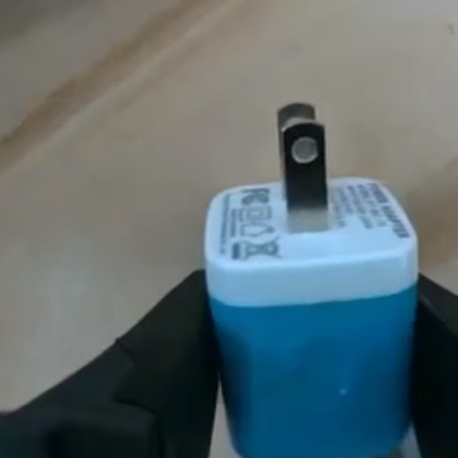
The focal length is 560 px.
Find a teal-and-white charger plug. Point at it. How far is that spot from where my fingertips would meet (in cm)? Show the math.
Where the fingertips would meet: at (309, 293), depth ~ 11.0 cm
Teal-and-white charger plug: at (311, 239), depth ~ 8.6 cm
Forward = object depth - fingertip depth = 8.6 - 11.0 = -2.4 cm
Right of the fingertips ~ -0.2 cm
Down from the fingertips ~ -1.2 cm
Straight-line distance = sqrt(forward**2 + right**2 + down**2) = sqrt((-2.4)**2 + (-0.2)**2 + (-1.2)**2) = 2.7 cm
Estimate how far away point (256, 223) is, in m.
0.091
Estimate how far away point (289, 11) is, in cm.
10.0
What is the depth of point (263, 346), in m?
0.084
